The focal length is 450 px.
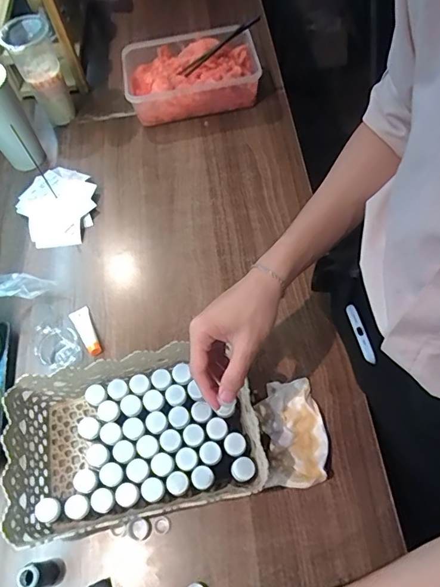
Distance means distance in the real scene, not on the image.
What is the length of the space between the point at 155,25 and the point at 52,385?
907 mm

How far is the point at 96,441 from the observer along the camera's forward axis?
0.566 metres

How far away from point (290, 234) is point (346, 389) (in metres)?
0.260

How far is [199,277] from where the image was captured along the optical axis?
2.362 feet

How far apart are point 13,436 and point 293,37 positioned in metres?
2.073

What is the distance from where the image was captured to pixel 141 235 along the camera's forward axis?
77.0cm

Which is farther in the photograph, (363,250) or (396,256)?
(363,250)

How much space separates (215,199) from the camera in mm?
797

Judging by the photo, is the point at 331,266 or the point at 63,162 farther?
the point at 63,162

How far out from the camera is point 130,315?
2.308 ft

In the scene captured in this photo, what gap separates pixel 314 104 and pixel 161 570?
2112mm

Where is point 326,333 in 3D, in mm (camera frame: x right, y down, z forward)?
(155, 59, 659)

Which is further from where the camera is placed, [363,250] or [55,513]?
[55,513]

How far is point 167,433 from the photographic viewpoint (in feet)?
1.826

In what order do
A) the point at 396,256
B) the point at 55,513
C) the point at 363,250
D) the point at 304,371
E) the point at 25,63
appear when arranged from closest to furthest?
the point at 396,256 → the point at 363,250 → the point at 55,513 → the point at 304,371 → the point at 25,63

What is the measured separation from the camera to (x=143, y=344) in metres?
0.676

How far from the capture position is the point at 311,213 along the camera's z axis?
0.490 meters

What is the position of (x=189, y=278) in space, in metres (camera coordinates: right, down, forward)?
(-0.048, -0.023, 0.720)

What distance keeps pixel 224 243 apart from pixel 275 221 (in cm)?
9.7

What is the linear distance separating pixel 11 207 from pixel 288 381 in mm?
571

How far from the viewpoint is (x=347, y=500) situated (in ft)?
1.822

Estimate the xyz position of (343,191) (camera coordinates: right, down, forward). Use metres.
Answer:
(0.134, -0.111, 0.489)

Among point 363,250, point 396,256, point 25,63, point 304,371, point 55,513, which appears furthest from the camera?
point 25,63
